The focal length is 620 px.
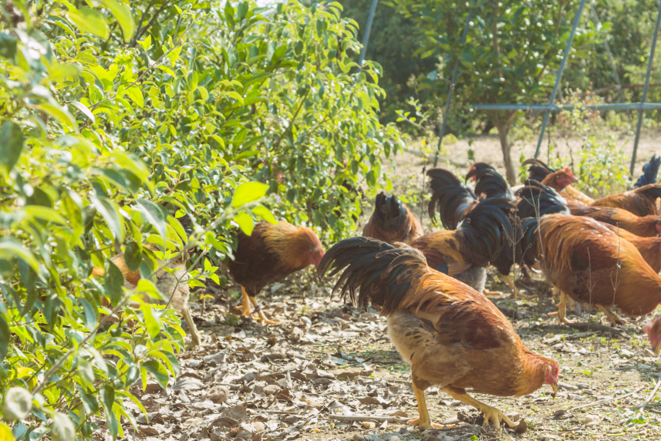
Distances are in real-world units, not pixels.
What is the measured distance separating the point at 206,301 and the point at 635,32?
20.7 m

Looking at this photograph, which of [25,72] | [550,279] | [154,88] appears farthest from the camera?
[550,279]

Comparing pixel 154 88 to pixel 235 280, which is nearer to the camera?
pixel 154 88

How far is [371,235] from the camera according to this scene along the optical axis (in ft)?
23.9

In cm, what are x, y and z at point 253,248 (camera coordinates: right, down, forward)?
(-76, 28, 609)

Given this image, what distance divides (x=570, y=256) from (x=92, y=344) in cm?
542

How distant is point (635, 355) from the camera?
5418 millimetres

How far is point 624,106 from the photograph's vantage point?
10190 mm

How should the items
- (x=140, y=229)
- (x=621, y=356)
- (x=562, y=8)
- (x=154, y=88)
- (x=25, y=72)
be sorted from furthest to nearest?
(x=562, y=8), (x=621, y=356), (x=154, y=88), (x=140, y=229), (x=25, y=72)

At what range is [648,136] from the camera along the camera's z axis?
18667 mm

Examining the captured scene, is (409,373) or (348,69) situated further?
(348,69)

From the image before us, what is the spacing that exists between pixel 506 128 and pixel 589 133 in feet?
8.86

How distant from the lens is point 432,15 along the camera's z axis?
1270 centimetres

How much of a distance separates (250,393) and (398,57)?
18303 millimetres

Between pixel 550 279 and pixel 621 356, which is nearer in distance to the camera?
pixel 621 356

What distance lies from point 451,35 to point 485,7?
0.80 meters

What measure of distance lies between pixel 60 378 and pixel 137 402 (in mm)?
252

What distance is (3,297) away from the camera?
209cm

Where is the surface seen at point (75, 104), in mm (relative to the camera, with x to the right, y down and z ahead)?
(-660, -301, 1607)

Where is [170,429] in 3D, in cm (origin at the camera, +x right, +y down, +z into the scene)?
(-101, 132, 391)

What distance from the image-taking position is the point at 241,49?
5.06 metres

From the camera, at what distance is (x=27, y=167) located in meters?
1.40

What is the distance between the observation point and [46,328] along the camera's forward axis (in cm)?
243
